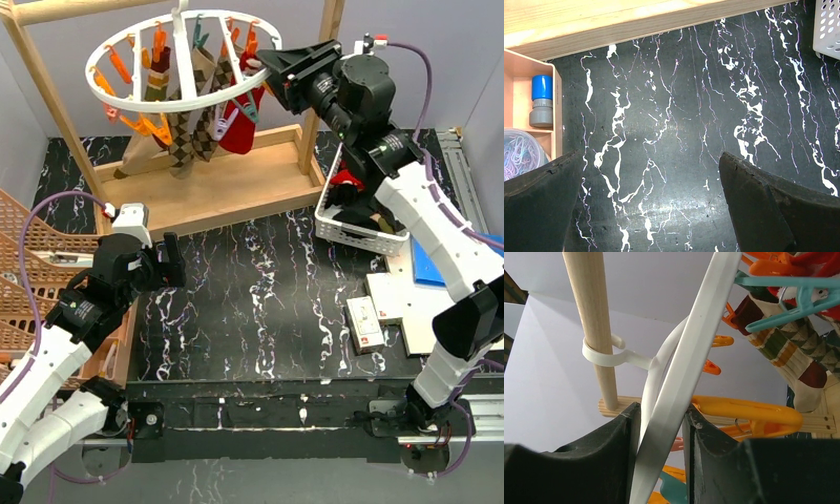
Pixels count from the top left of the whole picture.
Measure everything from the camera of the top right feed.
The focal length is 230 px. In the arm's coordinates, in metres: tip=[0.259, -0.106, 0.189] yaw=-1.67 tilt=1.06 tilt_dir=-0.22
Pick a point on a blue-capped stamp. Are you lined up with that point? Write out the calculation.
Blue-capped stamp: pixel (542, 100)
Spot straight below the gripper: (626, 162)
Gap right in the image: about -0.108 m
Gap up in the image: about 0.074 m
Image right, in the arm's axes = (cos(yaw), sin(yaw)) = (cos(-1.67), sin(-1.67)) = (-0.099, -0.995)
Image up, in the arm's axes = (-sin(yaw), cos(yaw)) = (0.995, -0.099)
Move = gap right * image right + gap up * image up = -0.108 * (-0.099, -0.995) + 0.074 * (0.995, -0.099) = (0.084, 0.100) m
New position = tip + move = (0.259, -0.106) + (0.084, 0.100) = (0.343, -0.006) m
Length of the move = sqrt(0.084^2 + 0.100^2) = 0.131 m
Lined up (within 0.02 m)? 0.131 >= 0.02, so no
